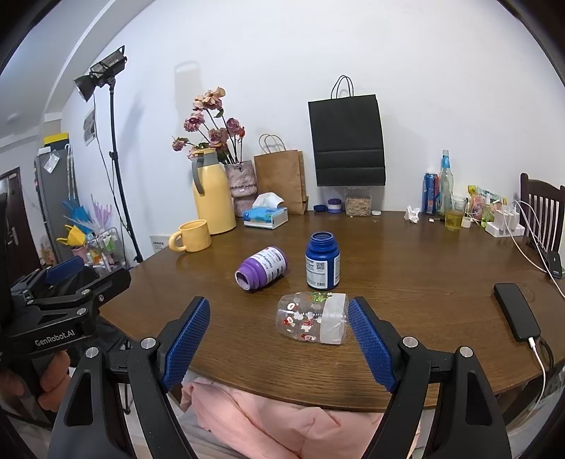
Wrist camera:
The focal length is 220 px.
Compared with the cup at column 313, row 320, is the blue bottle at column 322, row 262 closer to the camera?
nope
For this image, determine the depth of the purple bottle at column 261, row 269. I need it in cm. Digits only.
40.4
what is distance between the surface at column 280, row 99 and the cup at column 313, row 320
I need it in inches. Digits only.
34.7
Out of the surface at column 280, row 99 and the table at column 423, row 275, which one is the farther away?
surface at column 280, row 99
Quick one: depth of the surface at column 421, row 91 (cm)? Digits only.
57.2
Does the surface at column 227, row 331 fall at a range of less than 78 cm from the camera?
yep
